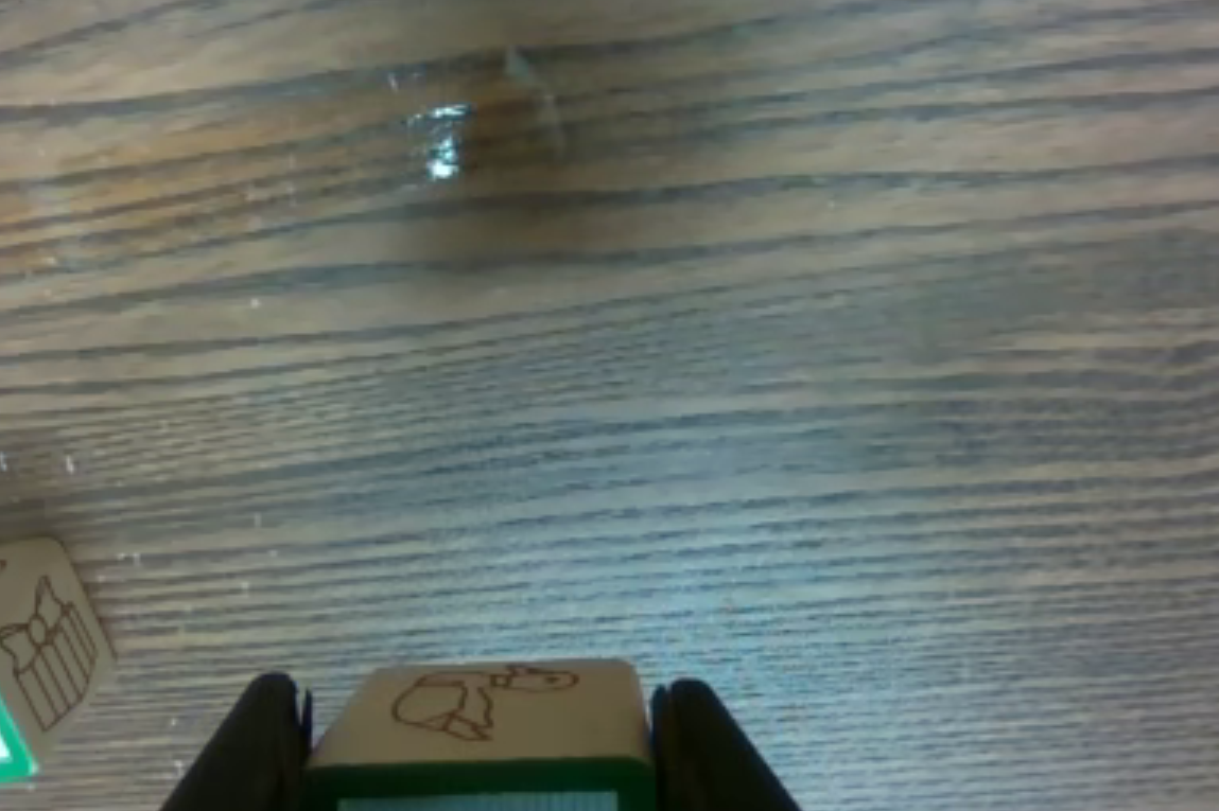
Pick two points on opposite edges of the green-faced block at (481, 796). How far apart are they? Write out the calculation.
Real size ≈ 2.6 cm
Edges: (303, 796), (657, 796)
Size in the image = 657 - 303 = 354 px
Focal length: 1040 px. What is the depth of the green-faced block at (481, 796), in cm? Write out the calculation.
Depth = focal length * real size / size in the image = 1040 * 2.6 / 354 = 7.6 cm
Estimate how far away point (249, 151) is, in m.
0.16
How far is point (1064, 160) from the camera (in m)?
0.15
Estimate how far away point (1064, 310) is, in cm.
16.1
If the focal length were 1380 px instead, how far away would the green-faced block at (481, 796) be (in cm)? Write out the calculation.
Depth = focal length * real size / size in the image = 1380 * 2.6 / 354 = 10.1 cm
